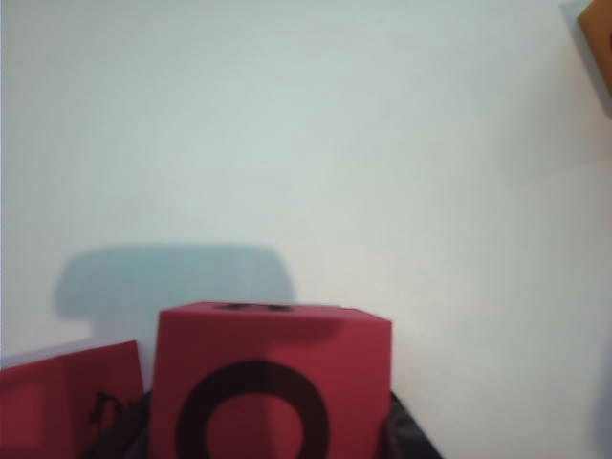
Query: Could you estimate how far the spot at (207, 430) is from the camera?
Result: About 8.6 cm.
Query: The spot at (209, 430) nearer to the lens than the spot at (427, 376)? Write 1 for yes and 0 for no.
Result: 1
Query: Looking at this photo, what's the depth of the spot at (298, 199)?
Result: About 16.6 cm.
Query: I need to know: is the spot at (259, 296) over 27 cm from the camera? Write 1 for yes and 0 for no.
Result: 0
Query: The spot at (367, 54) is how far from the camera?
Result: About 17.6 cm.
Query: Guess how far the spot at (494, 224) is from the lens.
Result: About 16.4 cm.
